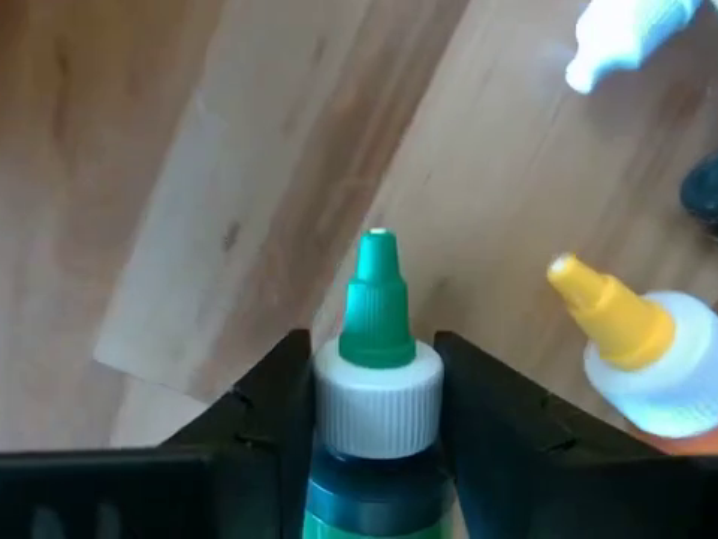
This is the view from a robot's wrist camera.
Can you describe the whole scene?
A bottle with a green tip sits between two black gripper jaws at the bottom of the view, over a wooden surface with visible grain. To the right is another bottle with a yellow tip and white collar, partly cut off by the edge. A bright white tip shows at the upper right, and a dark rounded object is partly visible at the right edge.

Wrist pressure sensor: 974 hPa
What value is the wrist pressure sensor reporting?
It is reporting 974 hPa.

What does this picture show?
A black gripper has its jaws on either side of a bottle with a green tip and a white ridged collar, above a wooden surface.

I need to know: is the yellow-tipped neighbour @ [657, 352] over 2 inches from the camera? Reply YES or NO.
YES

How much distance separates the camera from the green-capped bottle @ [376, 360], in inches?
about 3.5 inches

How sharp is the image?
The image is somewhat soft and blurry overall.

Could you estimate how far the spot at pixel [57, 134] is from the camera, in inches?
about 3.8 inches

